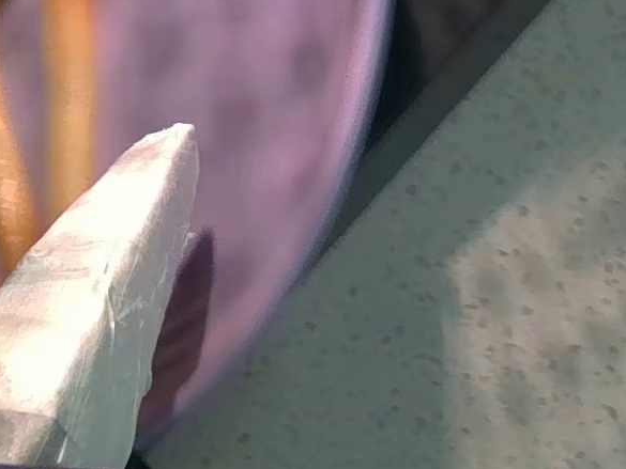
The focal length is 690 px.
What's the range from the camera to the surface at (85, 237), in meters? approx. 0.10 m
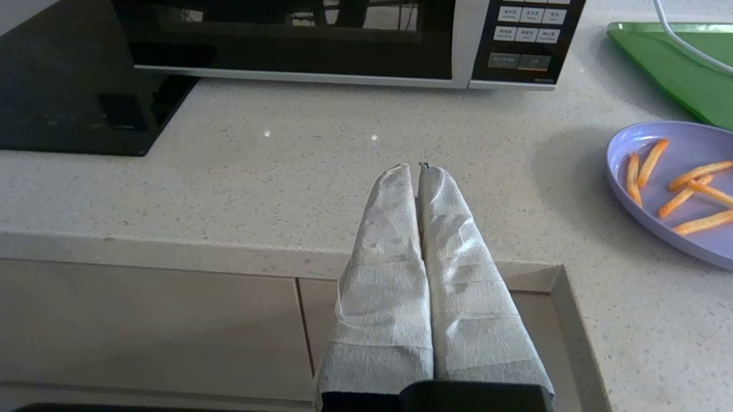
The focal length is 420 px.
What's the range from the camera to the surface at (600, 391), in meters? approx. 0.27 m
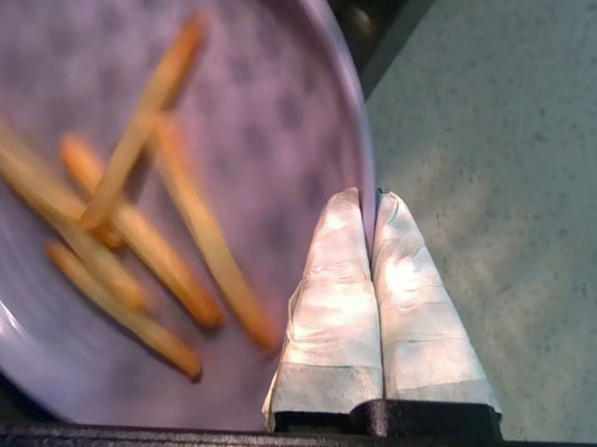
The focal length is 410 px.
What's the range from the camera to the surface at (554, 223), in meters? approx. 0.18 m
